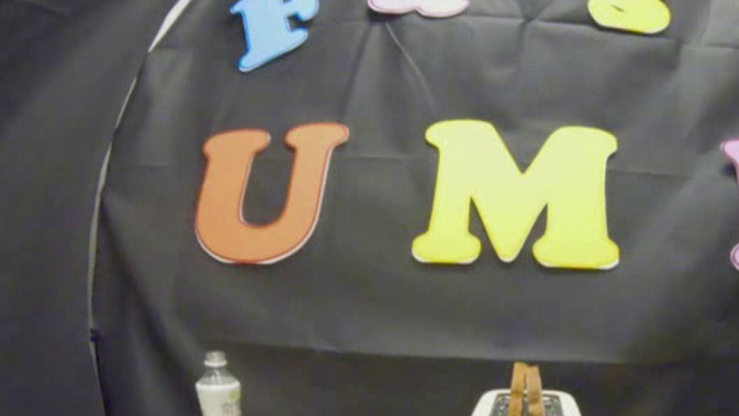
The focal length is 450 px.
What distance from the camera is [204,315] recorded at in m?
0.785

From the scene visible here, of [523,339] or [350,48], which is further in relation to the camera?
[350,48]

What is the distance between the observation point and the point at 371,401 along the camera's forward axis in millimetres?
666

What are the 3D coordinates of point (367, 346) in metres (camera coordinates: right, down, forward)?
(-0.010, 0.246, 0.695)

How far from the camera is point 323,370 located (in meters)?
0.701

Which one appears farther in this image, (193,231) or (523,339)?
(193,231)

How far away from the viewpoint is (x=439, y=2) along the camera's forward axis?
3.067ft

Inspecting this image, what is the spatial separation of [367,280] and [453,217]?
0.598ft

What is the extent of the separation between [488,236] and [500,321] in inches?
6.23

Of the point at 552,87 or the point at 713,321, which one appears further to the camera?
the point at 552,87

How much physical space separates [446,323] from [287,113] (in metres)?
0.572

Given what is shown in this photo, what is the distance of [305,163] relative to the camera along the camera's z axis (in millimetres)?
846

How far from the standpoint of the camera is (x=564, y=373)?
1.963 feet

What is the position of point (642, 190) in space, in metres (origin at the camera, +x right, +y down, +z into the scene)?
(0.451, -0.053, 0.671)

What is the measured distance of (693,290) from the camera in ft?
1.903

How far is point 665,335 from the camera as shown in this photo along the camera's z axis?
571mm

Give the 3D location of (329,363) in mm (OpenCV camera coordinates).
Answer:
(-77, 278, 702)

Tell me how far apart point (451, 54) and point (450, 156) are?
274 mm

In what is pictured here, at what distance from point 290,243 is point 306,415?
330 mm

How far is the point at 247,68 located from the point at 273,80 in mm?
100

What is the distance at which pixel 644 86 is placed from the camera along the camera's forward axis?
74.8cm
